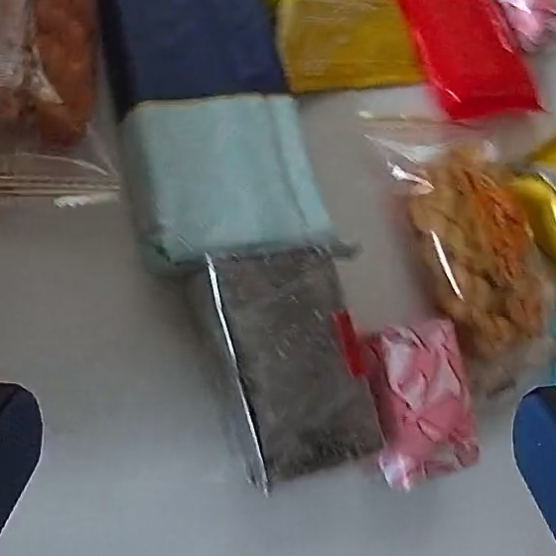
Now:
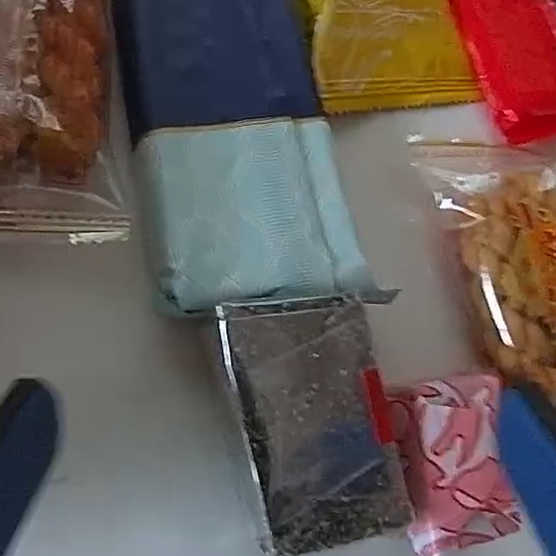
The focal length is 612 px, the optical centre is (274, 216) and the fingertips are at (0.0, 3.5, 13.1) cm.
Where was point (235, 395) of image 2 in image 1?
[224, 335]
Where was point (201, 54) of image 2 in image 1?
[180, 36]
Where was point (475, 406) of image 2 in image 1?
[433, 347]
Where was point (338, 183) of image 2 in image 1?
[305, 152]
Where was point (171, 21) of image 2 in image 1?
[152, 6]
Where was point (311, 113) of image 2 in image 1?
[278, 90]
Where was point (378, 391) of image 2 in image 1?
[350, 333]
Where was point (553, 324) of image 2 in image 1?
[497, 277]
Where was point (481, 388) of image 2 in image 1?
[436, 332]
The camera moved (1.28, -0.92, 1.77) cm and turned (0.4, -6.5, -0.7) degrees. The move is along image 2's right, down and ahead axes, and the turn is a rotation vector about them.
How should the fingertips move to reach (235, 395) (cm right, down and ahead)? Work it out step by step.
Same point in image 1: (224, 335)
Lens distortion: small
Corrected for the turn = (224, 335) rotated by (-0.4, 6.5, 0.7) degrees = (292, 339)
Shift in x = 292 - 235 = 57 px
Pixels from centre = 292 - 274 = 18 px
Depth = (focal length * move right - pixels from centre * move ahead) / shift = (612 * 1.28 - 18 * 1.77) / 57 = (783.36 - 31.86) / 57 = 751.5 / 57 = 13.2 cm
Right of the camera ~ -0.9 cm
Down from the camera ~ 4.0 cm
Offset = (right, down, depth) - fingertips = (-0.9, 4.0, 13.2) - (0.0, 3.5, 13.1) = (-0.9, 0.5, 0.1) cm
Between the fingers? yes
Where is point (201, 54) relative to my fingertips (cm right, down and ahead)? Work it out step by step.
Same point in image 1: (180, 36)
Lens distortion: small
Corrected for the turn = (180, 36) rotated by (-0.4, 6.5, 0.7) degrees = (252, 42)
Shift in x = 252 - 201 = 51 px
Pixels from centre = 252 - 274 = -22 px
Depth = (focal length * move right - pixels from centre * move ahead) / shift = (612 * 1.28 - (-22) * 1.77) / 51 = (783.36 - (-38.94)) / 51 = 822.3 / 51 = 16.1 cm
Right of the camera ~ -2.0 cm
Down from the camera ~ -4.4 cm
Offset = (right, down, depth) - fingertips = (-2.0, -4.4, 16.1) - (0.0, 3.5, 13.1) = (-2.0, -7.9, 3.0) cm
Between the fingers? no
